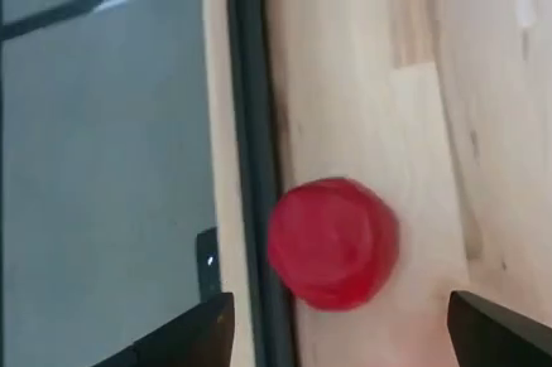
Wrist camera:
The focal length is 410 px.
What's the fingertip-to-target distance if the target is the red ball @ (331, 245) in cm? Number only. -> 6.8
